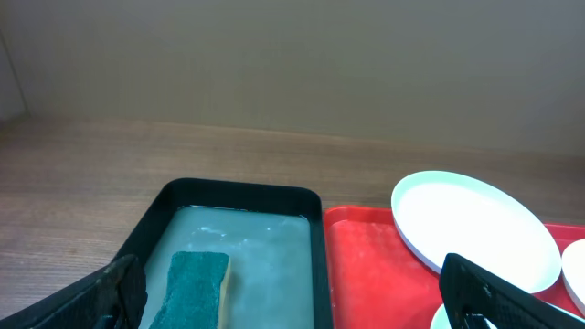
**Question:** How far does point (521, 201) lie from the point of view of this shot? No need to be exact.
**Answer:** Around 0.47 m.

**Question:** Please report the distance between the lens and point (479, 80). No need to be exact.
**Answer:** Around 0.56 m.

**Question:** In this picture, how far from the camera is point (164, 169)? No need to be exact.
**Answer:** Around 0.47 m.

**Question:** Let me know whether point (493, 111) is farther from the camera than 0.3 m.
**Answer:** Yes.

